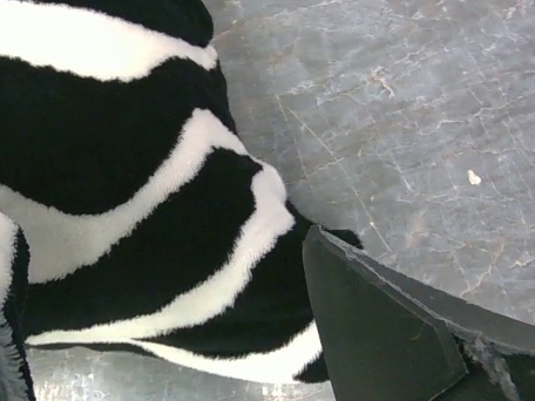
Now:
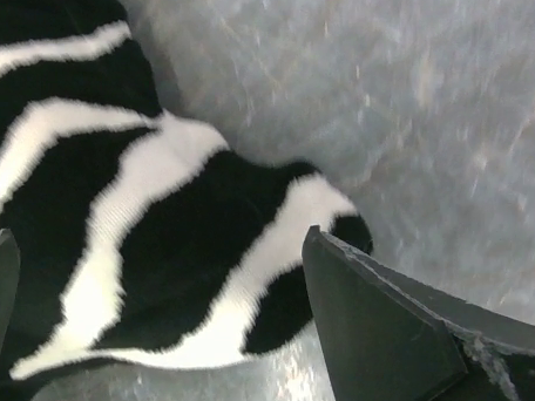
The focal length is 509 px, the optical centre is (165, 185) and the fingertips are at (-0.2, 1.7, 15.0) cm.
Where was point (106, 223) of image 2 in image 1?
[248, 246]
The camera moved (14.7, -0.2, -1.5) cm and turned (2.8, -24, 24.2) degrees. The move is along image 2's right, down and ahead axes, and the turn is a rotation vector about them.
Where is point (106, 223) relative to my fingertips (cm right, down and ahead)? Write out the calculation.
Same point in image 1: (248, 246)
Lens distortion: small
Without the rotation = (248, 246) rotated by (-2.8, 24, -24.2) degrees = (522, 187)
Shift in x = 522 - 106 = 416 px
Pixels from centre = 522 - 165 = 357 px
Depth = (focal length * move right - pixels from centre * move ahead) / shift = (509 * 14.7 - 357 * (-1.5)) / 416 = (7482.3 - (-535.5)) / 416 = 8017.8 / 416 = 19.3 cm
Right of the camera = (x - centre x) * depth / focal length = (106 - 165) * 19.3 / 509 = -2.2 cm
Down from the camera = (y - centre y) * depth / focal length = (223 - 185) * 19.3 / 509 = 1.4 cm
From the fingertips = (right, down, depth) - fingertips = (-2.2, 1.4, 19.3) - (-0.2, 1.7, 15.0) = (-2.0, -0.3, 4.3) cm
Would closing now pinch that exact spot? no
